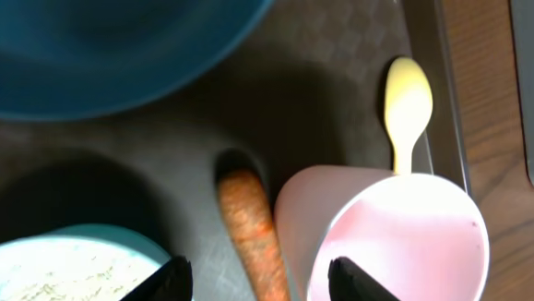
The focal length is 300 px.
Q: To point the jaws dead-on at the dark blue bowl seen at column 69, row 59, how much should they move horizontally and vertically in the tool frame (millimeters)?
A: About 93 mm to the left and 55 mm up.
Q: how far till the fingertips are even with the dark blue bowl seen at column 69, row 59
I need it in millimeters.
A: The dark blue bowl seen at column 69, row 59 is 84 mm ahead.
